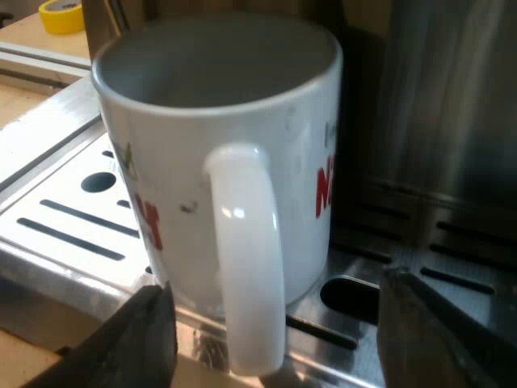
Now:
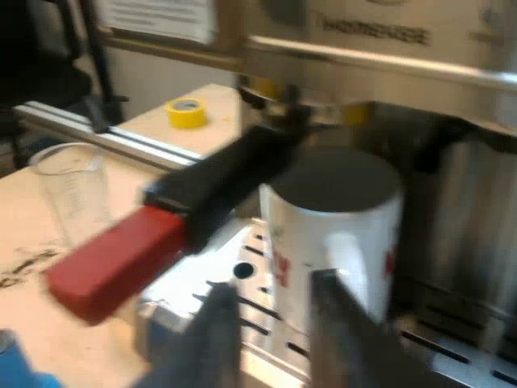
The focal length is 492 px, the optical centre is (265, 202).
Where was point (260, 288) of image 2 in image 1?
[121, 202]
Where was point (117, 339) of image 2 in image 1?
out of view
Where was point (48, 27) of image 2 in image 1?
out of view
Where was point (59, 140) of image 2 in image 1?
out of view
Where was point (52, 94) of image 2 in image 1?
out of view
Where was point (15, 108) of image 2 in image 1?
out of view
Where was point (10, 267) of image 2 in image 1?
out of view
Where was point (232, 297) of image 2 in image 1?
on the gripper
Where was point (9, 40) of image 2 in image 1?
out of view
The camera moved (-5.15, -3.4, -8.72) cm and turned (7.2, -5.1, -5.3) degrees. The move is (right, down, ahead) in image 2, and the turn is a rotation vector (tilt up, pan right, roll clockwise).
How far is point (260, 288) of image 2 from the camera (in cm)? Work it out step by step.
Same point in image 1: (121, 202)
Lens distortion: small
Corrected for the turn = (121, 202) rotated by (-7.2, 5.1, 5.3) degrees = (164, 252)
Parallax in x = 164 − 260 = -96 px
Pixels from centre = 164 − 265 = -101 px
Depth = (focal length × move right − pixels from centre × move ahead) ÷ parallax = (492 × (-5.15) − (-101) × (-8.72)) ÷ (-96) = (-2533.8 − 880.72) ÷ (-96) = -3414.52 ÷ (-96) = 35.6 cm
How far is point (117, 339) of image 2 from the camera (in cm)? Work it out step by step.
Same point in image 1: out of view, so can't triangulate
Depth by eye ≈ 38.8 cm
